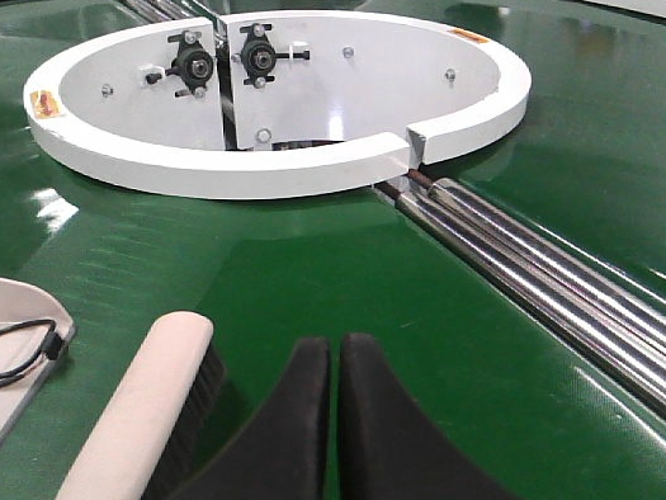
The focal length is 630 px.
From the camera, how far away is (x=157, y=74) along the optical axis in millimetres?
967

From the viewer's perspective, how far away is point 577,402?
0.394 metres

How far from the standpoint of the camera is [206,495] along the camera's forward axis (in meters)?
0.069

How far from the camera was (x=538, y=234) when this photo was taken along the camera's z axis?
570 millimetres

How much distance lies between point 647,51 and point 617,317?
0.755 metres

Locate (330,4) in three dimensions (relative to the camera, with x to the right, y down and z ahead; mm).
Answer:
(-5, -521, 1317)

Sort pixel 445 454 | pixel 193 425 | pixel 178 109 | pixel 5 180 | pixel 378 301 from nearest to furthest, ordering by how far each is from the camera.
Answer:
1. pixel 445 454
2. pixel 193 425
3. pixel 378 301
4. pixel 5 180
5. pixel 178 109

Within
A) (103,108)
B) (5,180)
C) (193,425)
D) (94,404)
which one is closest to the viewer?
(193,425)

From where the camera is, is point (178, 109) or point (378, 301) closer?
point (378, 301)

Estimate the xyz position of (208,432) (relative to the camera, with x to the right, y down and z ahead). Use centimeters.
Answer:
(-7.3, 10.8, 37.8)

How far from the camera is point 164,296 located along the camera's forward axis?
0.481 metres

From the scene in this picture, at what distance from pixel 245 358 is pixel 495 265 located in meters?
0.226

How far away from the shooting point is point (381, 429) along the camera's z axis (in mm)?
84

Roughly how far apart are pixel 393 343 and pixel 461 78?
627mm

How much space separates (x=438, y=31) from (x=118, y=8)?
0.660 m

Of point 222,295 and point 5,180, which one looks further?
point 5,180

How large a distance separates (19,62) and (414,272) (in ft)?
2.464

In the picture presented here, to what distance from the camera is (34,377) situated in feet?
1.339

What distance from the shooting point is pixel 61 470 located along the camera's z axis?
35.6 cm

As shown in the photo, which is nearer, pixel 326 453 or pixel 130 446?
pixel 326 453

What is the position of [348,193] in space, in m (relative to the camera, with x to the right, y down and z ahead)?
(0.015, -0.056, 0.616)

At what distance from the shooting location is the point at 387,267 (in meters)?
0.515

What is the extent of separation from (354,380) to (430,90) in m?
0.973
